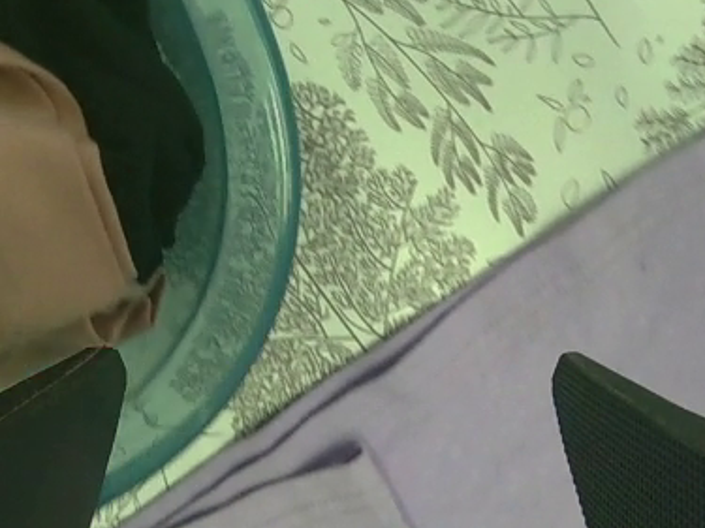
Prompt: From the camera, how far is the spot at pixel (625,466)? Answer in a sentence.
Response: Looking through the camera, the spot at pixel (625,466) is about 0.113m away.

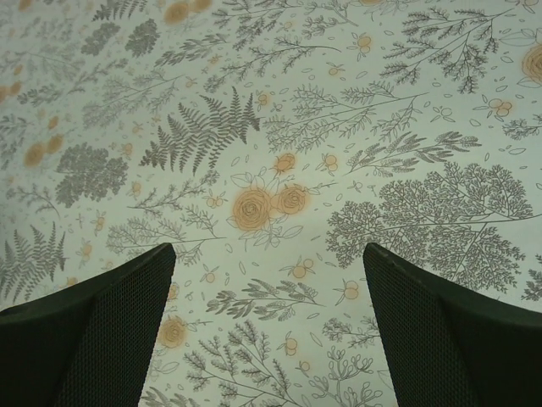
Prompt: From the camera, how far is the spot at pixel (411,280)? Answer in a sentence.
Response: Looking through the camera, the spot at pixel (411,280) is about 0.099m away.

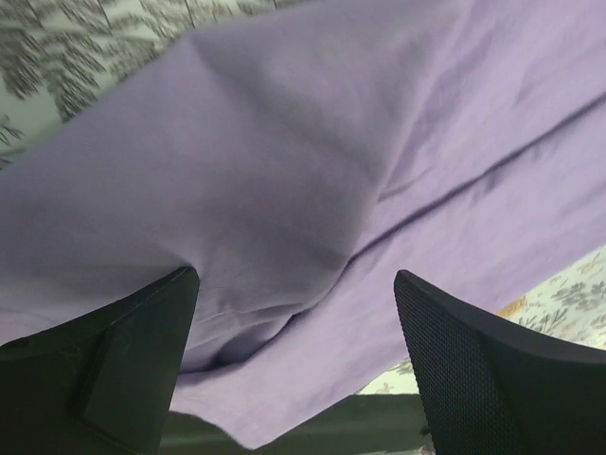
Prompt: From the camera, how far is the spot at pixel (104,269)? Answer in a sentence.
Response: Looking through the camera, the spot at pixel (104,269) is about 0.130m away.

